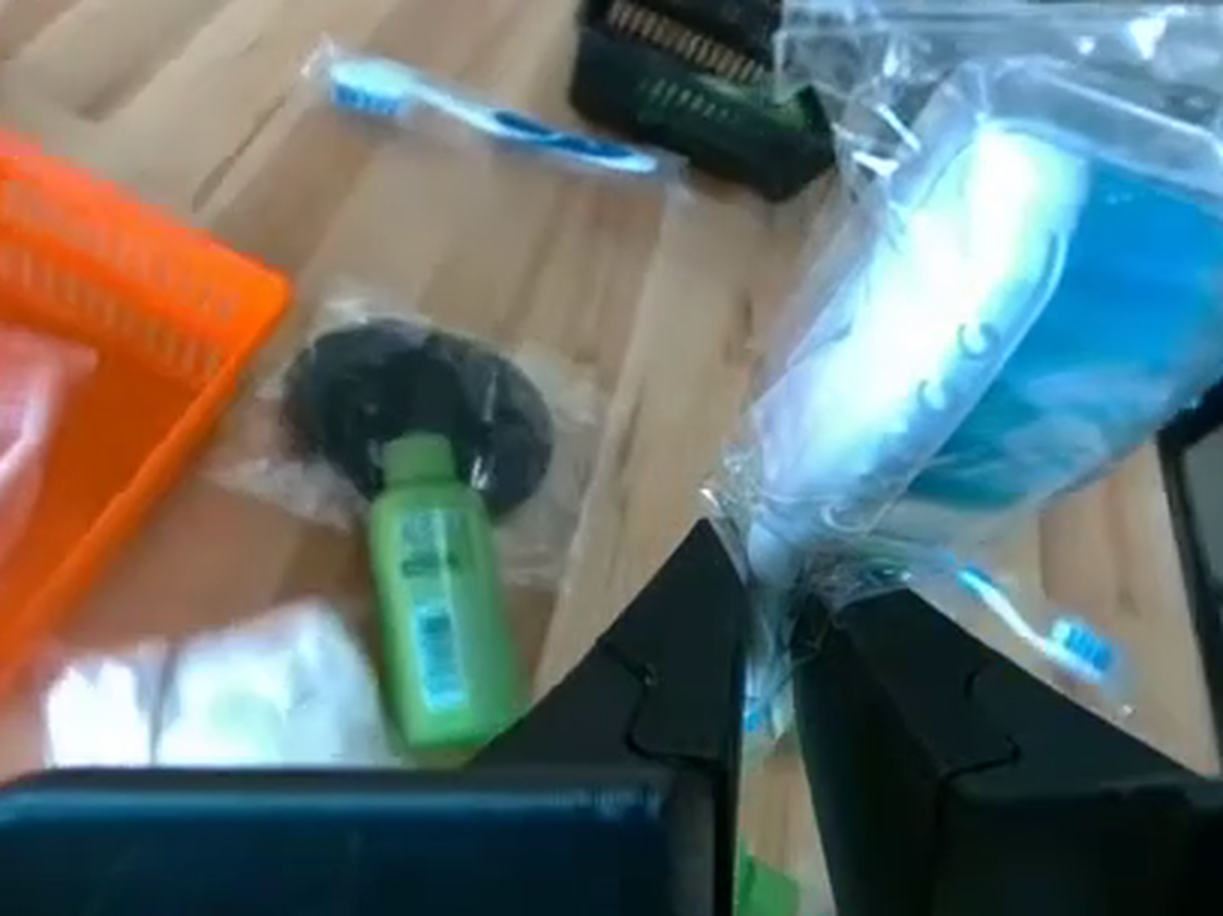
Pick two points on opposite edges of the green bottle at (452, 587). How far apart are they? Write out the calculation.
Actual span ≈ 3.6 cm
Edge pixels: (380, 602), (495, 579)
Apparent span = sqrt((495 - 380)^2 + (602 - 579)^2) = 117 px
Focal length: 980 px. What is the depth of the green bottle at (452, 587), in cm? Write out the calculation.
Depth = focal length * actual span / apparent span = 980 * 3.6 / 117 = 30.2 cm
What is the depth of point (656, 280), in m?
0.455
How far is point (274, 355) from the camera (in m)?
0.348
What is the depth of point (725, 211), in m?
0.505
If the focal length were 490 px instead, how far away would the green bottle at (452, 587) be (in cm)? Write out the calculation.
Depth = focal length * actual span / apparent span = 490 * 3.6 / 117 = 15.1 cm
